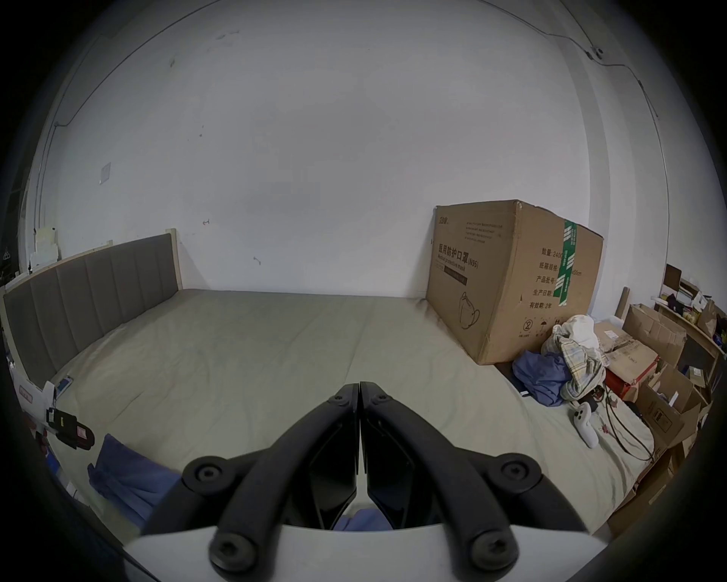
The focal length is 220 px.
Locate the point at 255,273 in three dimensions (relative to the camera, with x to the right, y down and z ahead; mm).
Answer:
(-596, -101, 1085)

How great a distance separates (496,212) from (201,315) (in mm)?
1166

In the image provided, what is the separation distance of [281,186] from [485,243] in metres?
0.953

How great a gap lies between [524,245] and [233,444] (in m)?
0.816

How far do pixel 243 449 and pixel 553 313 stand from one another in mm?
922

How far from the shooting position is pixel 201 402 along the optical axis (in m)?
0.361

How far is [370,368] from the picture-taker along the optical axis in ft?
1.856

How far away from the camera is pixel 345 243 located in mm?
1065

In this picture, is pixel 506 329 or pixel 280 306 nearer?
pixel 506 329

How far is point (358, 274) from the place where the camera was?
112.0 cm

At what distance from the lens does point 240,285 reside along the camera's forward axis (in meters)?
1.100

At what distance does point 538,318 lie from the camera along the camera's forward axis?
0.541m

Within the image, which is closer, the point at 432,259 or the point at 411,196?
the point at 411,196

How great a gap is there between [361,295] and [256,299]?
53.7 centimetres

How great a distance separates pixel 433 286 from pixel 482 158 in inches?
30.68

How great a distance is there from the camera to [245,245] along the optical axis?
3.394 ft

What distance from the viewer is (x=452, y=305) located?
827 mm

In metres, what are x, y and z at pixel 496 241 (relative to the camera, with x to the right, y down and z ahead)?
(0.386, -0.147, 0.539)

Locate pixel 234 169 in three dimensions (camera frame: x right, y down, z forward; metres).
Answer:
(-0.690, -0.650, 0.897)

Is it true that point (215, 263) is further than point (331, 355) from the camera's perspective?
Yes

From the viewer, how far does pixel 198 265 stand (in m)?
1.045
